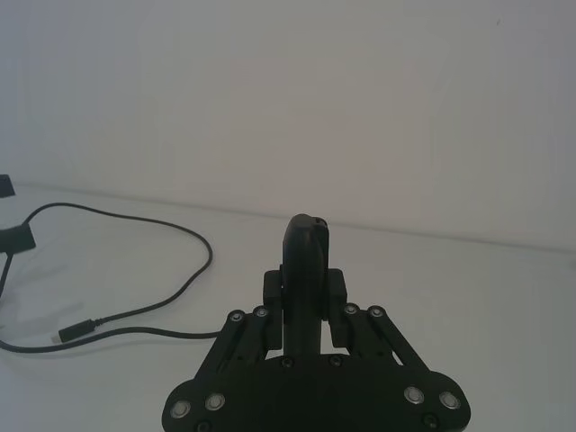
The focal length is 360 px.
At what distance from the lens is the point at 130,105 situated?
0.529m

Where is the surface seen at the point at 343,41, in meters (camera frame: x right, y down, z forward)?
(0.067, -0.217, 0.437)

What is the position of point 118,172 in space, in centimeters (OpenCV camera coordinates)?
(-28.8, -7.3, 59.1)

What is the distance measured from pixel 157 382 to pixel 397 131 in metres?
0.410

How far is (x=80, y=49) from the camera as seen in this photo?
494 millimetres

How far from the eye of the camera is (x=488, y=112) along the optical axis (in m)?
0.450

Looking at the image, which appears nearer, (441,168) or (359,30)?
(359,30)

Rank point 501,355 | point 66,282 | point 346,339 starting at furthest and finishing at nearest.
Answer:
point 66,282
point 501,355
point 346,339

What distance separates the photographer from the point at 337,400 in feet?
0.322

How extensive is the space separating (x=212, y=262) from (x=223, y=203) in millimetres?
168

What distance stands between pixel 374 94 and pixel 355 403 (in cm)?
43.3

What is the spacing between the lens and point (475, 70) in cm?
42.9

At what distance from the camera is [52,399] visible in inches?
11.24

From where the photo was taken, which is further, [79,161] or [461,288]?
[79,161]

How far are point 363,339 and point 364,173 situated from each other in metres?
0.413

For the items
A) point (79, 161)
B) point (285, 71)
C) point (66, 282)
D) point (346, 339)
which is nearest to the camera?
point (346, 339)

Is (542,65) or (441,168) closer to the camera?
(542,65)

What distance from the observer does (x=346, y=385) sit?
0.338 feet

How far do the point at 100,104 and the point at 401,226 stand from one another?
0.496m

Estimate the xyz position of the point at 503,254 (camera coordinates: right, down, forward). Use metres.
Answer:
(0.290, 0.052, 0.477)

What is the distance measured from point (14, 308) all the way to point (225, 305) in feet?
0.710

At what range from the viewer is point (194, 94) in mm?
505

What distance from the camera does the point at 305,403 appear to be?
0.097 m
